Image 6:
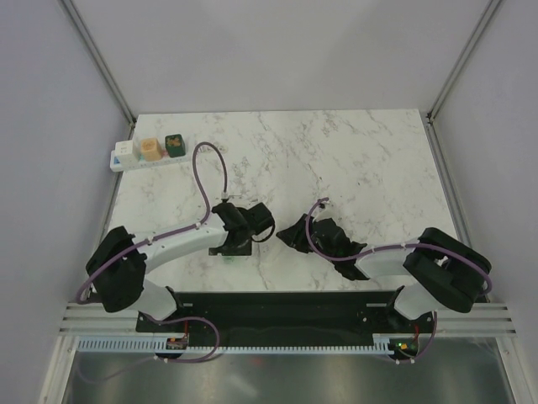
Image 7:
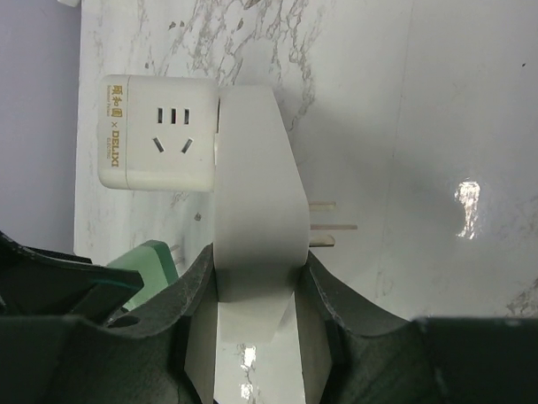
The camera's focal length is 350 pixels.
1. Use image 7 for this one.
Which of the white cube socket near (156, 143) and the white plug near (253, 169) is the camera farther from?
The white cube socket.
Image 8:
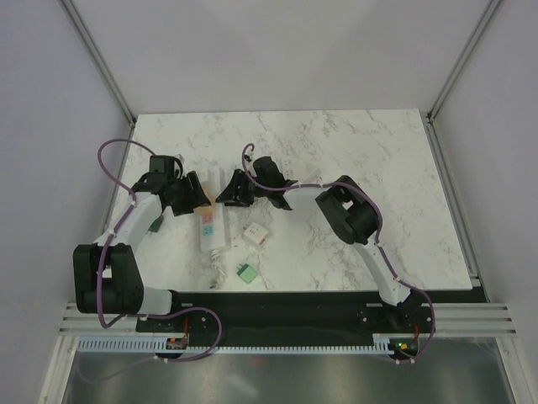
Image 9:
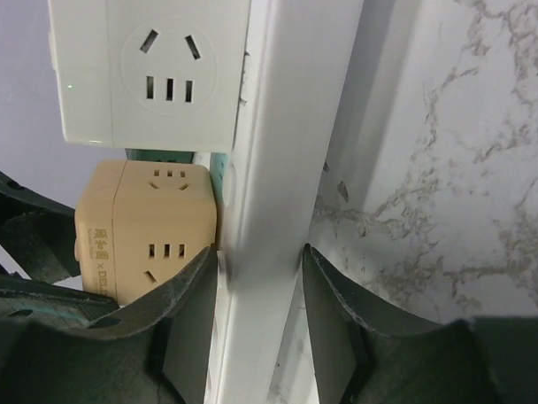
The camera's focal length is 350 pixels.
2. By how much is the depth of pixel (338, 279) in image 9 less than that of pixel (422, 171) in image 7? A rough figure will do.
5 centimeters.
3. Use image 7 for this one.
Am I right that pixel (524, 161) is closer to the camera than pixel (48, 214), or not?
Yes.
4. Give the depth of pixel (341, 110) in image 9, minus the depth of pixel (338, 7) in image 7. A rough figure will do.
-4 centimeters.
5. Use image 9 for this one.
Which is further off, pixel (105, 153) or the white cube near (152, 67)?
Pixel (105, 153).
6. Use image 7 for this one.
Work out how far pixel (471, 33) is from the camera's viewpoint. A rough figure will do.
13 centimeters.
